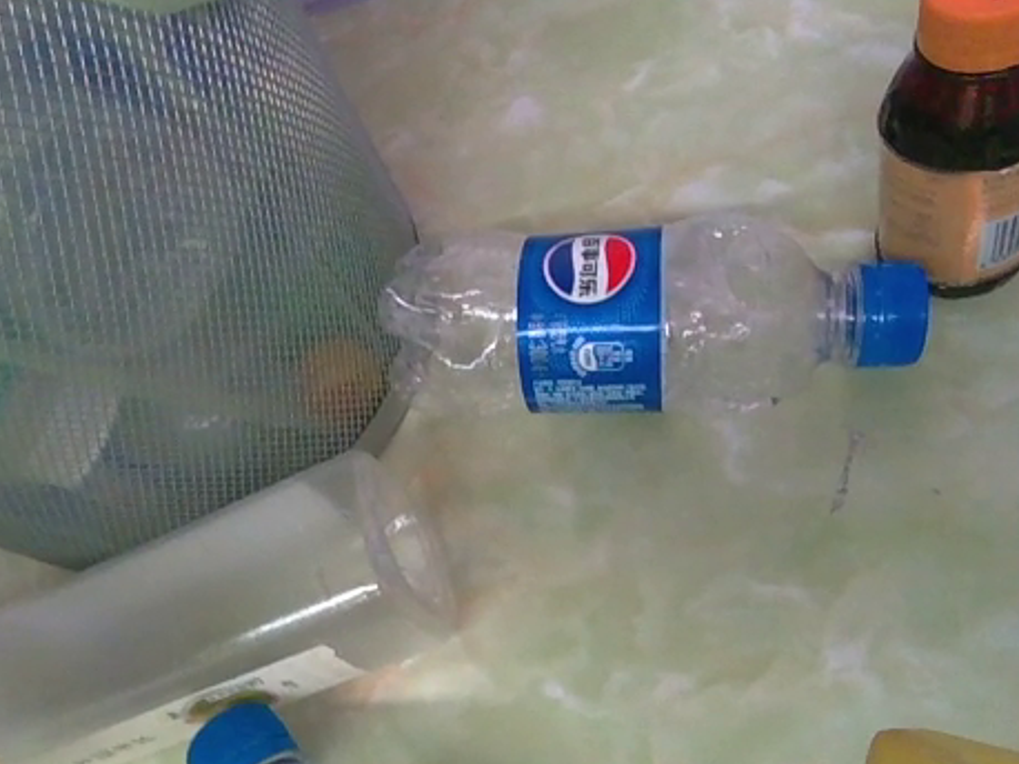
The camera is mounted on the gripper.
how big is the Pepsi bottle lengthwise
About 155 millimeters.

The Pepsi bottle: how wide?
About 53 millimeters.

I'm wondering how far the brown vial at (971, 114) is from the Pepsi bottle at (649, 314).
About 89 millimeters.

